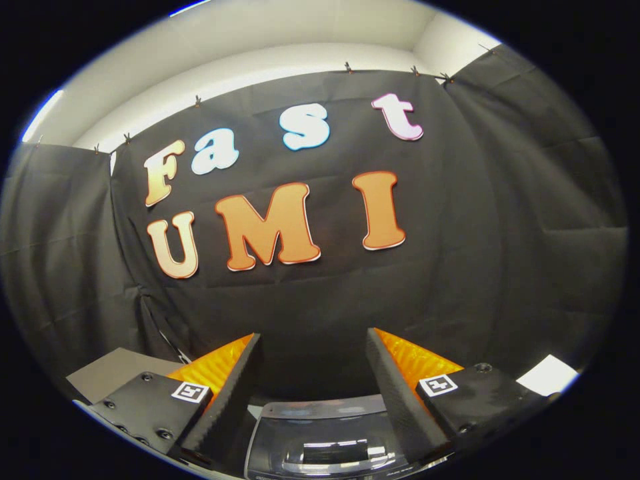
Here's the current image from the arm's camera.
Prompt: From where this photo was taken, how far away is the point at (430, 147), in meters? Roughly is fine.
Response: Around 0.73 meters.

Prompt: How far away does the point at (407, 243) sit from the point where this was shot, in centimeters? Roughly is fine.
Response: I'd say 78 centimeters.

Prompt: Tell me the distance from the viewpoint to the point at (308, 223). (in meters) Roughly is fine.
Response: Around 0.79 meters.

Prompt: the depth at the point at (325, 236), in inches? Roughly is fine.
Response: Approximately 31 inches.

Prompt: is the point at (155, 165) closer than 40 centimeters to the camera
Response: no

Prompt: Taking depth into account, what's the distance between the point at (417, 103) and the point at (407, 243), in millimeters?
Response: 756 millimeters

